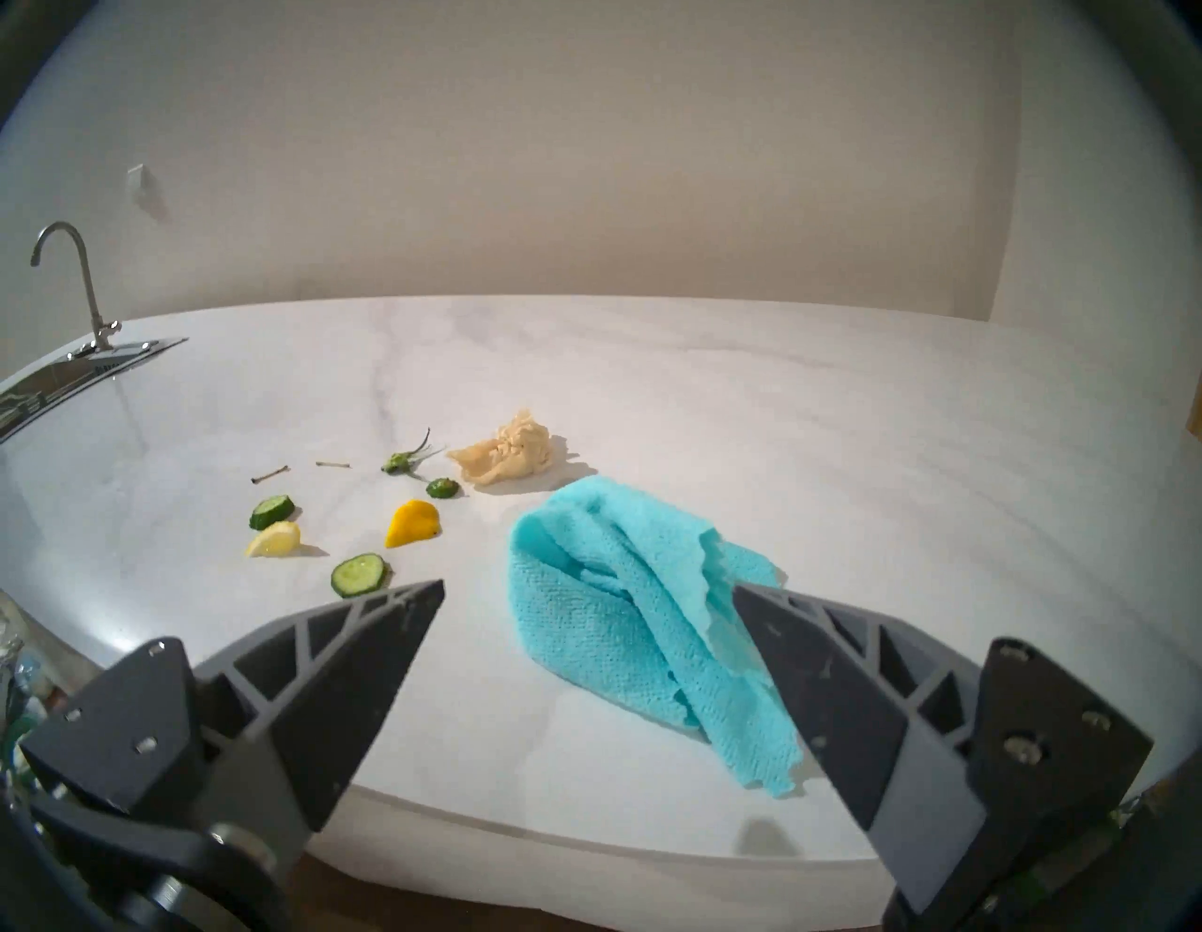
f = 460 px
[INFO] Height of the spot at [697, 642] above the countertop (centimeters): 3
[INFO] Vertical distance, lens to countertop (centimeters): 17
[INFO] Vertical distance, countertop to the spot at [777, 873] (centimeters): 0
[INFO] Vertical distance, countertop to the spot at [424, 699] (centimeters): 0
